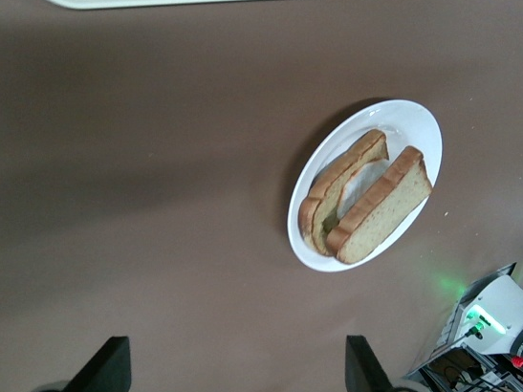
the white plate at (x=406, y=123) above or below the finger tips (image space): Above
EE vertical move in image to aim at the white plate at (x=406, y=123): Up
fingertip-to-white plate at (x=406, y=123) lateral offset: Right by 17.2 cm
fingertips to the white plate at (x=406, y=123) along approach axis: 26.2 cm
